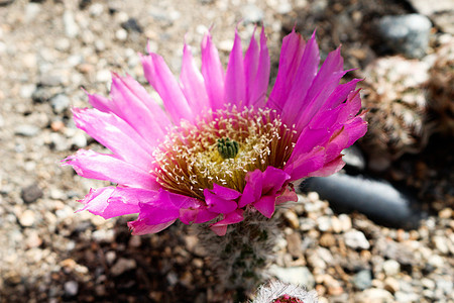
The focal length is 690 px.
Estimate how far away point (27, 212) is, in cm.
20.7
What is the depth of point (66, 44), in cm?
24.4
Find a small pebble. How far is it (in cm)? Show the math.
Location: (406, 33)
Edge pixels: (378, 24), (428, 40)
Size in the image = √((428 - 378)² + (40 - 24)²) = 52 px
Real size ≈ 1.9 cm
Depth = focal length × real size / size in the image = 690 × 1.9 / 52 = 25.2 cm
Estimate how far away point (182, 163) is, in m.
0.173
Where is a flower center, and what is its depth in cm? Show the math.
Location: (222, 149)
Edge pixels: (150, 172), (293, 128)
Size in the image = √((293 - 150)² + (172 - 128)²) = 150 px
Real size ≈ 3.7 cm
Depth = focal length × real size / size in the image = 690 × 3.7 / 150 = 17.0 cm
